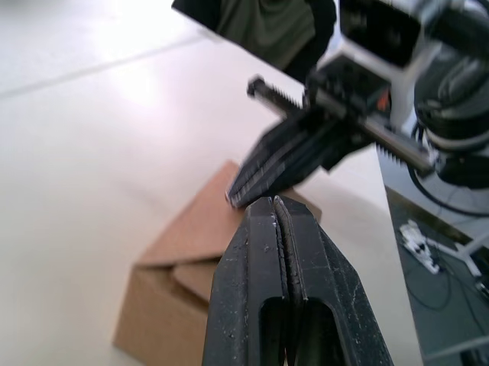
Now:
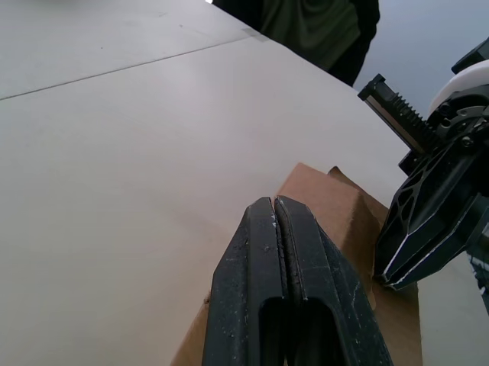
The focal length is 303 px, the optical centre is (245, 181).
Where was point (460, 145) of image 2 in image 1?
moved
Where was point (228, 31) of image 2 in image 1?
[186, 32]
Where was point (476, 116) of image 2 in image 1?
moved
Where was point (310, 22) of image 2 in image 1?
[268, 21]
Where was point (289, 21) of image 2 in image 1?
[247, 21]
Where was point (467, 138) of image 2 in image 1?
moved
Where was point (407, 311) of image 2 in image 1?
on the gripper
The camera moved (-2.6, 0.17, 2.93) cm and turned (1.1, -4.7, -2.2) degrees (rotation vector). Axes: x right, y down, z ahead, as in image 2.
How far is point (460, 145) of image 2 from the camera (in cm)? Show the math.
Match in image 1: it moved, so can't triangulate
Depth ≈ 12.4 cm
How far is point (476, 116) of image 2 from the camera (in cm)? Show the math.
Match in image 1: it moved, so can't triangulate
Depth ≈ 13.2 cm
